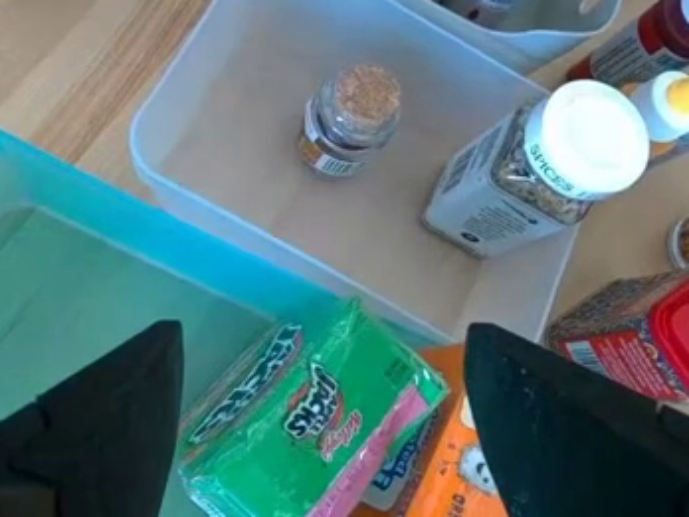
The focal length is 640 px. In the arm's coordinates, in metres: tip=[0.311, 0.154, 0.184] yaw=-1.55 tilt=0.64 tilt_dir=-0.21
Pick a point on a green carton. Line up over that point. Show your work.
Green carton: pixel (303, 414)
Going straight down, the gripper lands at: (247, 382)
Error right in the picture ≈ 0.012 m
Error up in the picture ≈ -0.010 m
Picture right, in the arm's axes = (cos(yaw), sin(yaw)) = (cos(-1.55), sin(-1.55)) = (0.021, -1.000)
Picture up, in the arm's axes = (-sin(yaw), cos(yaw)) = (1.000, 0.021)
Move = error right × picture right + error up × picture up = 0.012 × (0.021, -1.000) + (-0.010) × (1.000, 0.021) = (-0.010, -0.012) m
Target = tip + move = (0.311, 0.154) + (-0.010, -0.012) = (0.301, 0.142) m
Distance to move = √((-0.010)² + (-0.012)²) = 0.016 m
Lined up before the move (within 0.02 m)? 0.016 < 0.02, so yes
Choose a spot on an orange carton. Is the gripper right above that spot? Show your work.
Orange carton: pixel (444, 496)
Going straight down, the gripper lands at: (247, 382)
Error right in the picture ≈ 0.052 m
Error up in the picture ≈ -0.032 m
Picture right, in the arm's axes = (cos(yaw), sin(yaw)) = (cos(-1.55), sin(-1.55)) = (0.021, -1.000)
Picture up, in the arm's axes = (-sin(yaw), cos(yaw)) = (1.000, 0.021)
Move = error right × picture right + error up × picture up = 0.052 × (0.021, -1.000) + (-0.032) × (1.000, 0.021) = (-0.031, -0.053) m
Target = tip + move = (0.311, 0.154) + (-0.031, -0.053) = (0.280, 0.101) m
Distance to move = √((-0.031)² + (-0.053)²) = 0.061 m
Lined up (within 0.02 m)? 0.061 ≥ 0.02, so no
